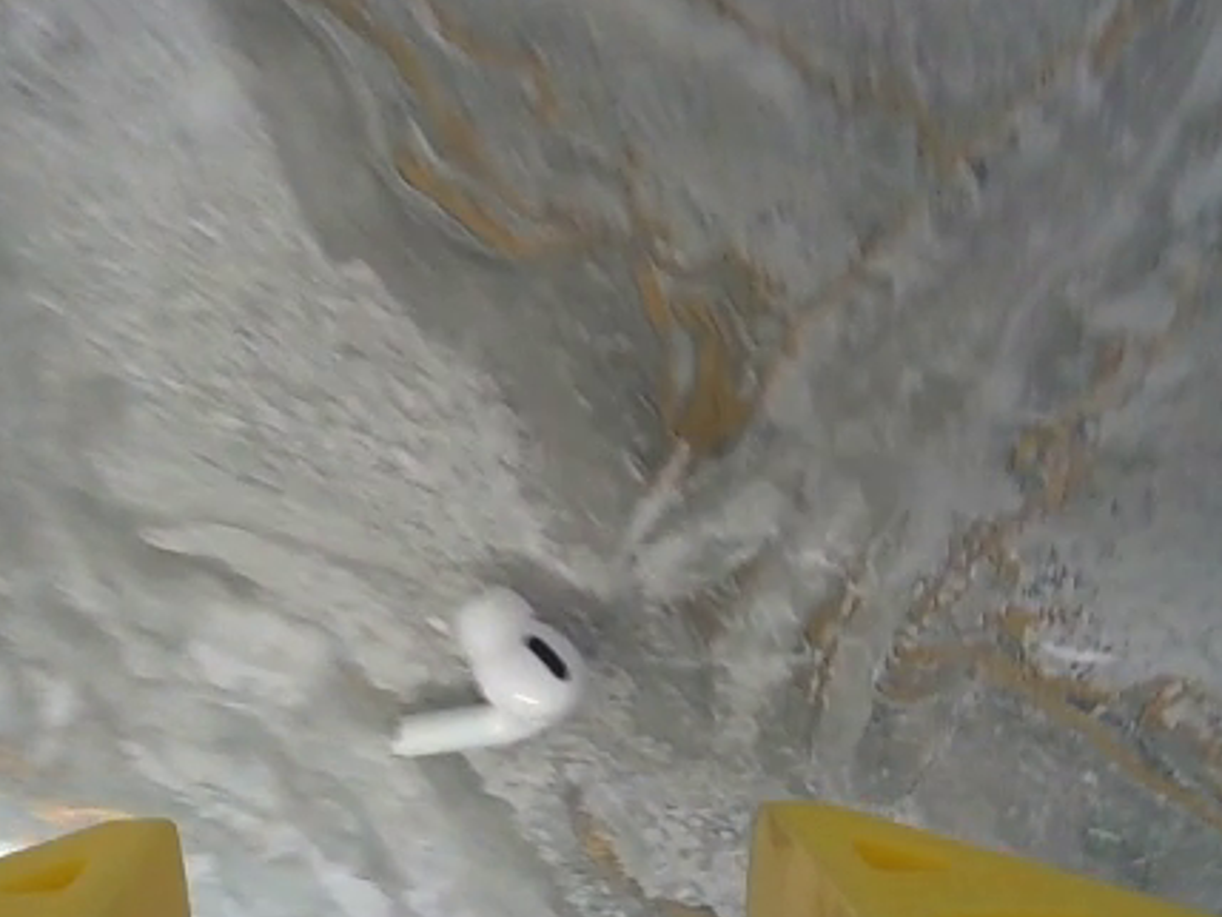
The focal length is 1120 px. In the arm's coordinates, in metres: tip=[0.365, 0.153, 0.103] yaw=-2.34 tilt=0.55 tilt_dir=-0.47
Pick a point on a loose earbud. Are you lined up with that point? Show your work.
Loose earbud: at (511, 676)
Where the gripper would land: (551, 720)
Error right in the image ≈ -0.006 m
Error up in the image ≈ 0.006 m
Image right, in the arm's axes = (cos(yaw), sin(yaw)) = (cos(-2.34), sin(-2.34)) = (-0.696, -0.718)
Image up, in the arm's axes = (-sin(yaw), cos(yaw)) = (0.718, -0.696)
Move = error right × image right + error up × image up = -0.006 × (-0.696, -0.718) + 0.006 × (0.718, -0.696) = (0.008, 0.000) m
New position = tip + move = (0.365, 0.153) + (0.008, 0.000) = (0.373, 0.153) m
Length of the move = √(0.008² + 0.000²) = 0.008 m
Lined up (within 0.02 m)? 0.008 < 0.02, so yes
